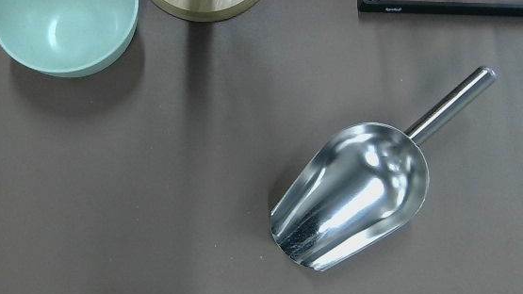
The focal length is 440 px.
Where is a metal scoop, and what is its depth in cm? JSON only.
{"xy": [363, 187], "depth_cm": 39.5}
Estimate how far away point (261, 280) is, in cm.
40.6
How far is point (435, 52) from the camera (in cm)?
44.7
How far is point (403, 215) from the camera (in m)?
0.385
